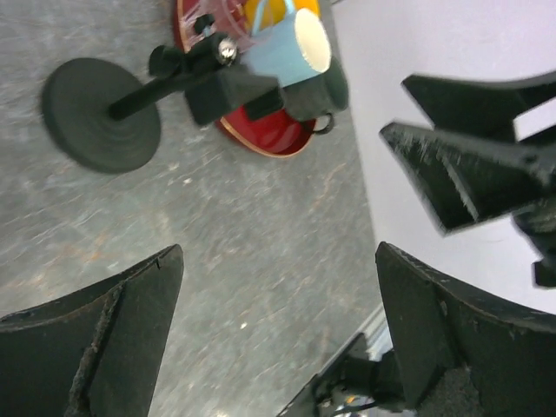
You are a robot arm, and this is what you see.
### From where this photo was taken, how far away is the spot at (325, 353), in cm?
Estimated at 59.7 cm.

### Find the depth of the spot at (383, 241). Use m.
Roughly 0.835 m from the viewpoint.

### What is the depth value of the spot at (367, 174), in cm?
Its depth is about 82.3 cm.

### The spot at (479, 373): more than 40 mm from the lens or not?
yes

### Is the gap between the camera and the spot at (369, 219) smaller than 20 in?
no

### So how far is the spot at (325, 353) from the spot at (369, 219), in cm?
Straight line: 33.2 cm.

